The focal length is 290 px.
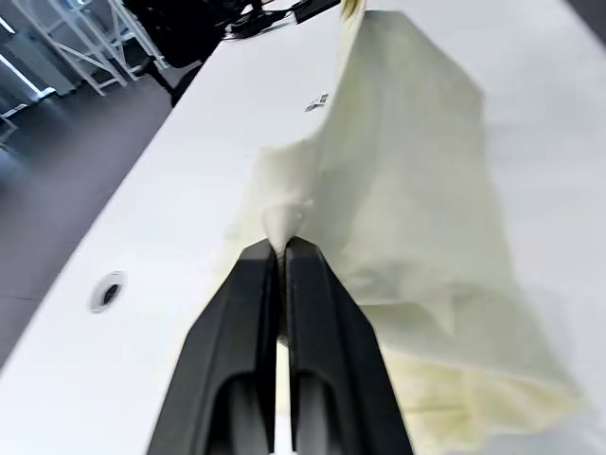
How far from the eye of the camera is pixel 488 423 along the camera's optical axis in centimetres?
15.5

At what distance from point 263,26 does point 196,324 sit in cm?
91.4

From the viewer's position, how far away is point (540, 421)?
0.500ft

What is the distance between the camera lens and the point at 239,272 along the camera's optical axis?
71 mm

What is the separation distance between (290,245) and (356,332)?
31 millimetres

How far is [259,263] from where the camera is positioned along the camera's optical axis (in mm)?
73

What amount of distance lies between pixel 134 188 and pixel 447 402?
56.6 centimetres

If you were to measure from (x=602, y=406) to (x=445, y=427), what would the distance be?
8.2cm

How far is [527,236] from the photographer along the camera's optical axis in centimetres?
21.9

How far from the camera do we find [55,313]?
403 millimetres

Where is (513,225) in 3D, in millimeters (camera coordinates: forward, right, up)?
(226, 168, 11)

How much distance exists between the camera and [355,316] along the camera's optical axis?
0.205ft

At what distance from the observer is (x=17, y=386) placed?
1.144ft

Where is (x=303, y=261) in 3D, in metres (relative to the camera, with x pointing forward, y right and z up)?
(0.074, 0.001, -0.006)

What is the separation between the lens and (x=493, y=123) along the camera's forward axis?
0.29 m

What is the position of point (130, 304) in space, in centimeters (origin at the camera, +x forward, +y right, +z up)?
(35.8, -21.2, -8.2)

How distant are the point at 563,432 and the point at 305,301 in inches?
7.22
